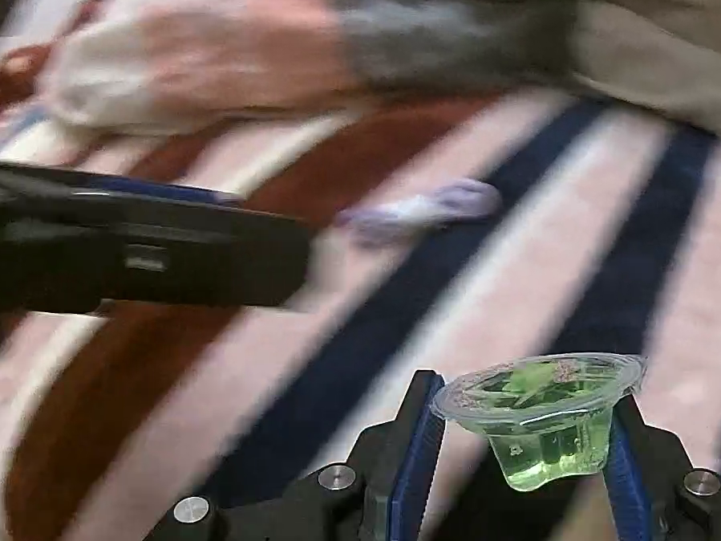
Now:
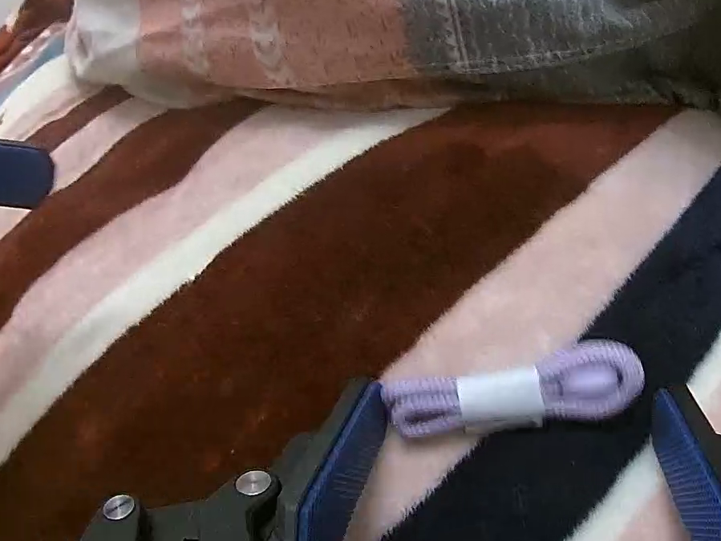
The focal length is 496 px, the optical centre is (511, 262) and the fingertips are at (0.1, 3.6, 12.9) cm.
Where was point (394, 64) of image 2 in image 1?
[339, 78]
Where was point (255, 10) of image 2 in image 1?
[240, 52]
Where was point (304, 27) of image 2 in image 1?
[279, 60]
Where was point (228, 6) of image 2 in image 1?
[219, 51]
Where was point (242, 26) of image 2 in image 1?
[231, 63]
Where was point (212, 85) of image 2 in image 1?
[206, 111]
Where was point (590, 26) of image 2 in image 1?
[459, 38]
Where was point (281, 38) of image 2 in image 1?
[262, 69]
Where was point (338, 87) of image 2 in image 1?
[301, 99]
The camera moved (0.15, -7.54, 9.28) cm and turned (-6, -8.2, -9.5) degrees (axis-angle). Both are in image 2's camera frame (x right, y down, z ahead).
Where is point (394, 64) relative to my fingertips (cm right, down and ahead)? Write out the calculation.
Same point in image 1: (339, 78)
Lens distortion: too large to triangulate
Depth ~ 17.6 cm
Right of the camera ~ -4.5 cm
Down from the camera ~ -7.6 cm
From the fingertips = (right, down, depth) - fingertips = (-4.5, -7.6, 17.6) - (0.1, 3.6, 12.9) = (-4.6, -11.2, 4.7) cm
Is that point where the fingertips would close? no
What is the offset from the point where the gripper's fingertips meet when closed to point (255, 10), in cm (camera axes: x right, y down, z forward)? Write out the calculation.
Same point in image 1: (240, 52)
Lens distortion: too large to triangulate
Depth ~ 16.5 cm
Right of the camera ~ -10.6 cm
Down from the camera ~ -10.4 cm
From the fingertips = (right, down, depth) - fingertips = (-10.6, -10.4, 16.5) - (0.1, 3.6, 12.9) = (-10.7, -14.0, 3.6) cm
Is that point where the fingertips would close? no
